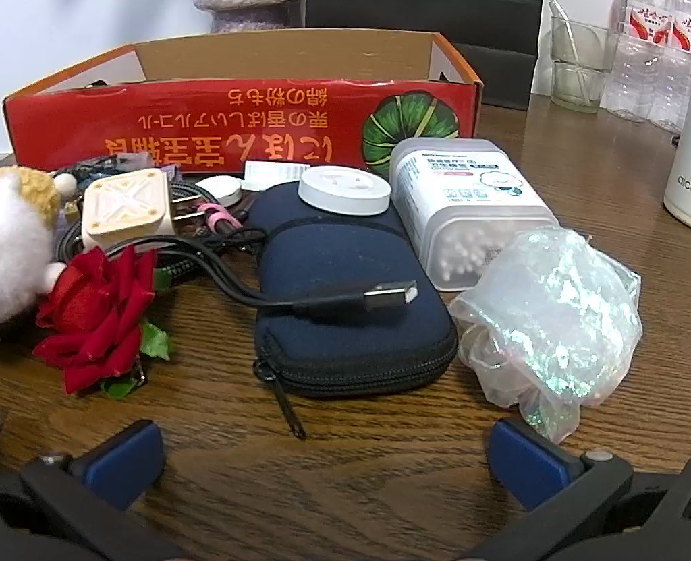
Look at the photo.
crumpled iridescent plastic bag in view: Yes.
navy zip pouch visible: Yes.
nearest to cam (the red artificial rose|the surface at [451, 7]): The red artificial rose.
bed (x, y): No bed visible.
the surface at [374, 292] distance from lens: 0.153 m.
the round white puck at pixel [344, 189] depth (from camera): 0.205 m.
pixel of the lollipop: Can't see any lollipop.
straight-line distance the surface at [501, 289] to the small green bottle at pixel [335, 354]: Not in this picture.
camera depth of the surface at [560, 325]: 0.133 m.
